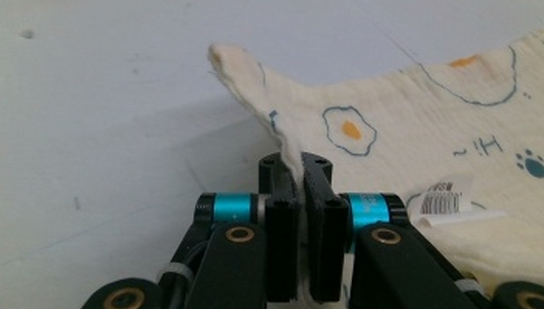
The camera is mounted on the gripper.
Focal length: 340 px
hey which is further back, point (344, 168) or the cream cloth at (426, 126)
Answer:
The cream cloth at (426, 126).
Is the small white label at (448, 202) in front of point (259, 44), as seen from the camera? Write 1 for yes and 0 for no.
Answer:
1
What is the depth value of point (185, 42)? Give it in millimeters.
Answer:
Approx. 180 millimeters.
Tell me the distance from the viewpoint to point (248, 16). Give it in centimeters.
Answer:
Approx. 20.4 centimeters.
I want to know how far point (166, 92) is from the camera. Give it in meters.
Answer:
Approx. 0.158 meters.
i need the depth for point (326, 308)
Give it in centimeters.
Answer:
Approx. 9.2 centimeters.
